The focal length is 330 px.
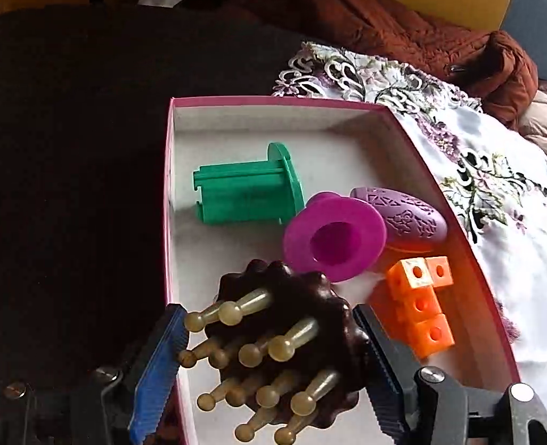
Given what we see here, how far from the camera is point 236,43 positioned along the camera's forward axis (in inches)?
13.89

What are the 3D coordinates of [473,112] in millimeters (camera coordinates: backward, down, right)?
(-384, -156, 285)

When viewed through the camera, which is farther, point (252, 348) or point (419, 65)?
point (419, 65)

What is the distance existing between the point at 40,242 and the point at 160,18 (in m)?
0.359

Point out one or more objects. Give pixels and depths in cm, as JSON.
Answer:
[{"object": "dark brown massager", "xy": [302, 329], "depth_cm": 8.9}, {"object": "pink-rimmed white box", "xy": [275, 104], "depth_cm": 24.8}, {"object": "magenta cup", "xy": [333, 241], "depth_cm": 18.1}, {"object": "green spool", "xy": [248, 191], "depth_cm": 18.4}]

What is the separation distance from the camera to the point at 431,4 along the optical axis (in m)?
0.674

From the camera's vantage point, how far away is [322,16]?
556mm

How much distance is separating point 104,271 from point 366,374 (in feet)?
0.510

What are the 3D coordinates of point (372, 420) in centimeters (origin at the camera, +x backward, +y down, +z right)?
(-14.9, 10.8, 5.4)

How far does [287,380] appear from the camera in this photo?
0.088 m

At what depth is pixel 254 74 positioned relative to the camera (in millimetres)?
317

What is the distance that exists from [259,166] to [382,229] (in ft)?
0.260

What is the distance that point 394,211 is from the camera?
0.657 ft

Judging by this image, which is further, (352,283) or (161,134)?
(161,134)

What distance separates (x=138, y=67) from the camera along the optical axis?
11.69 inches

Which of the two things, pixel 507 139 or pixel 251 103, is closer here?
pixel 251 103

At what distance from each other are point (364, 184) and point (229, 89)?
15.6 cm

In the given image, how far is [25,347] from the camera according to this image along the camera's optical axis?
0.451ft
